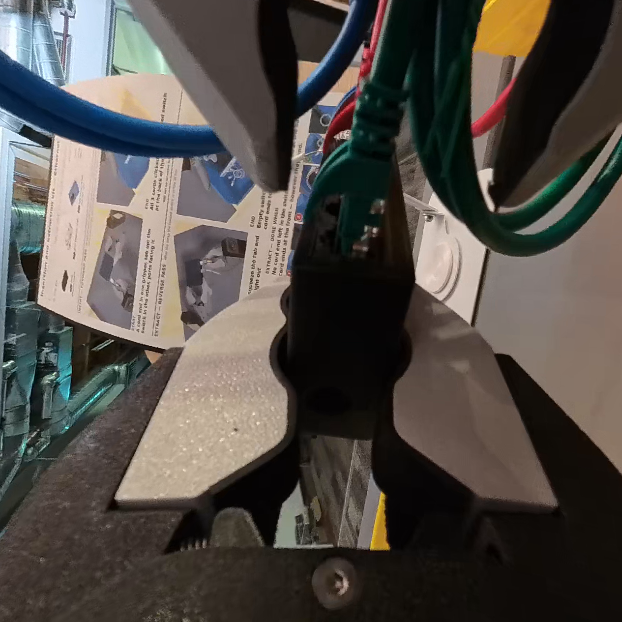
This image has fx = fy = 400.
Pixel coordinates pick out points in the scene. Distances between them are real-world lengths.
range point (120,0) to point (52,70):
1.055 m
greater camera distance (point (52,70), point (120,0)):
Point (120,0)
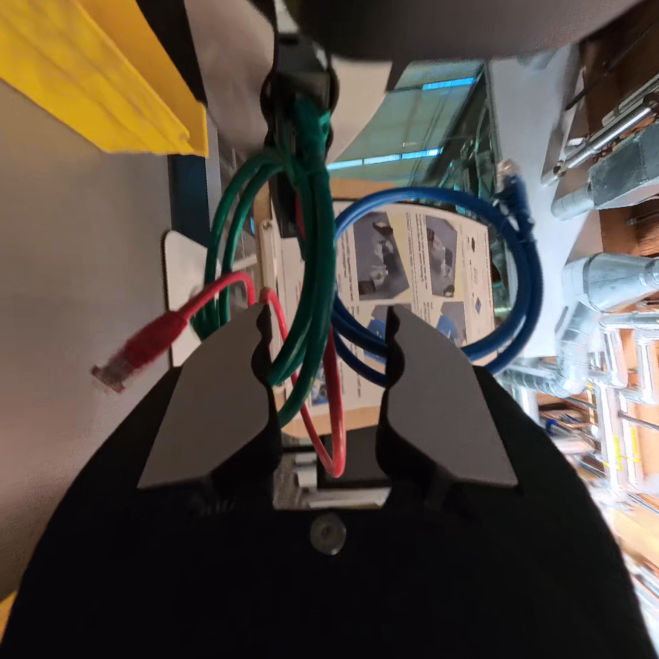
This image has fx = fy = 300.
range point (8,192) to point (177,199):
0.233 m
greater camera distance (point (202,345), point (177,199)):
Point (177,199)
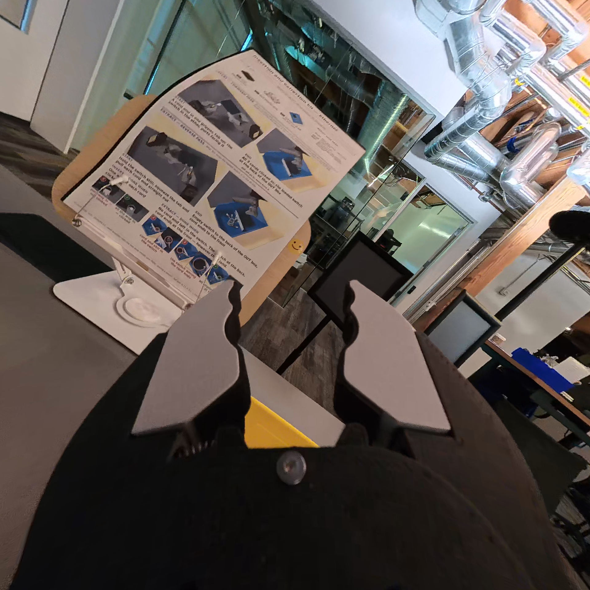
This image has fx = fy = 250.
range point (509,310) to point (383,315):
1.896 m
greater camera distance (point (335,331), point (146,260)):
Point (335,331)
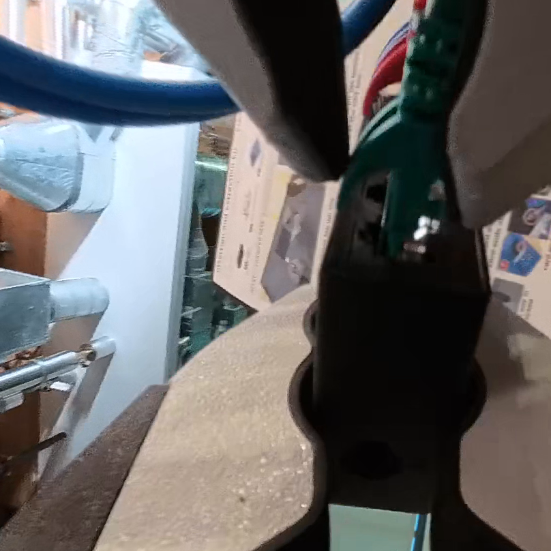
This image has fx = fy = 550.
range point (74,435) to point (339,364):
3.699 m
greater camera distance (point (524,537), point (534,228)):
Point (534,228)
